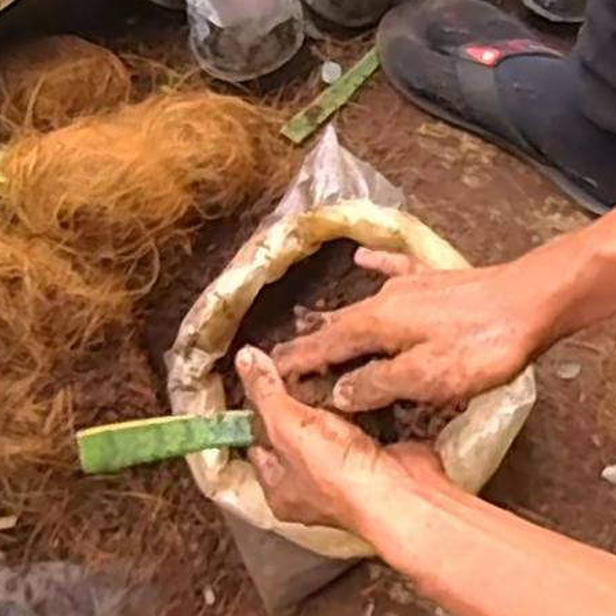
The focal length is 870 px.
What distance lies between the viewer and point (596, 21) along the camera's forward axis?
0.522 metres

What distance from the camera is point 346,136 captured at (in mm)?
716

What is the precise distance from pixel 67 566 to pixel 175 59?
0.419 m

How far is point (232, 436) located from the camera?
0.507 m

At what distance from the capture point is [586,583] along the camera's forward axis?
0.350 m

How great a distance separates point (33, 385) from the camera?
0.621 meters

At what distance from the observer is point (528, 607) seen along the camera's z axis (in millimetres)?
357

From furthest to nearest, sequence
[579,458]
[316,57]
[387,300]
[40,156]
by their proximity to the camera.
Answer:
[316,57] > [579,458] > [40,156] > [387,300]

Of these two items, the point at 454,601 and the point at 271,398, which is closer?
the point at 454,601

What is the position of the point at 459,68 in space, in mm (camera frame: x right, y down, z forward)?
(122, -192, 673)

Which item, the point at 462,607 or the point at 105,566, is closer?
the point at 462,607

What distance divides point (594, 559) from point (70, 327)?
38.1 cm

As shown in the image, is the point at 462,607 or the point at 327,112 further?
the point at 327,112

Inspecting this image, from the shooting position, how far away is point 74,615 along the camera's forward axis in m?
0.663

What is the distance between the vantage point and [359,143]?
71.7 cm

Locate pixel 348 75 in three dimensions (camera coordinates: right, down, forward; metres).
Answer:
(0.034, -0.198, 0.722)

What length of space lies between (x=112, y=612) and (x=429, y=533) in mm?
343

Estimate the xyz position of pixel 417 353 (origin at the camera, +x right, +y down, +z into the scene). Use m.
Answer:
(0.053, 0.021, 0.416)

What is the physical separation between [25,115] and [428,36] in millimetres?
331

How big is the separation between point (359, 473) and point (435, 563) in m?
0.058

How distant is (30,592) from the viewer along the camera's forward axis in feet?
2.189

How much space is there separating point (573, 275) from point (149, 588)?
1.429 ft

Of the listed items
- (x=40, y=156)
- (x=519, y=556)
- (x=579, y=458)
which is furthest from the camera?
(x=579, y=458)
